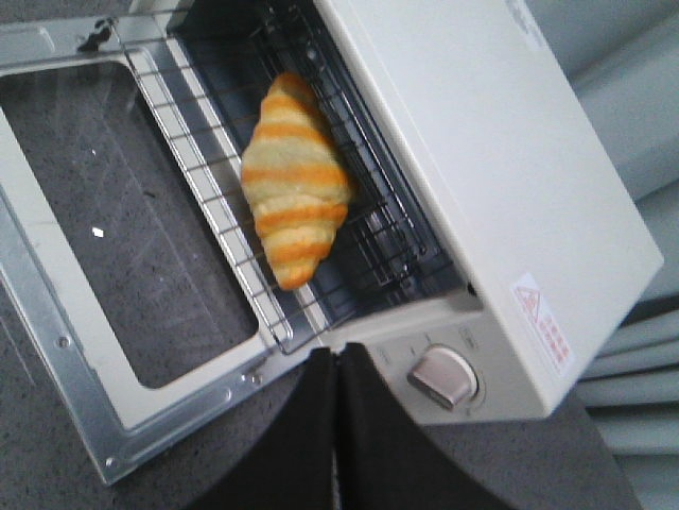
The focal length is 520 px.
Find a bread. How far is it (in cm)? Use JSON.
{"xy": [298, 188], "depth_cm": 32.0}
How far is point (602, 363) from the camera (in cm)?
58.6
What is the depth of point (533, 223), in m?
0.313
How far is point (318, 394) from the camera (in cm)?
8.9
